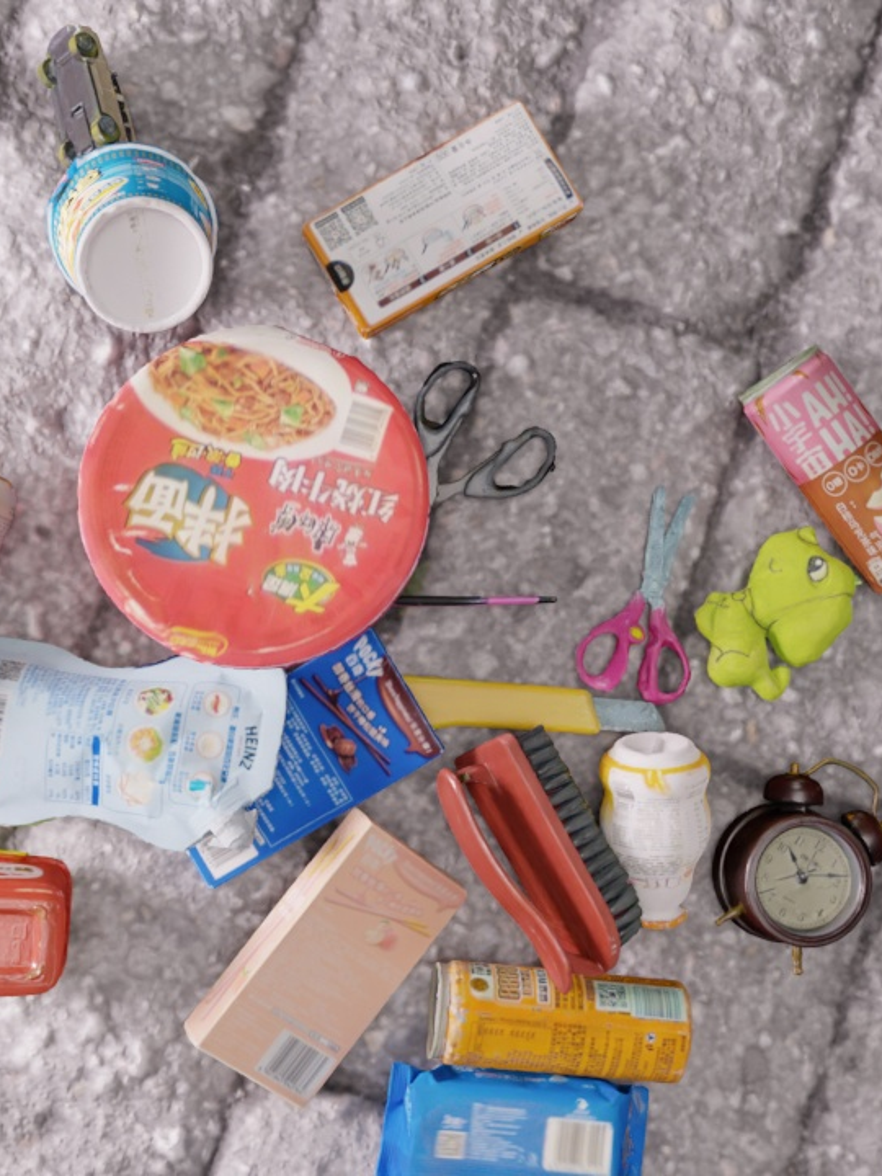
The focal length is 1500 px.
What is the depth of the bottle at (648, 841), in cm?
86.4
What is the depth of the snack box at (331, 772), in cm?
86.0
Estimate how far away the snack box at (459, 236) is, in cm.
88.7
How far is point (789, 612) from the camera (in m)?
0.874
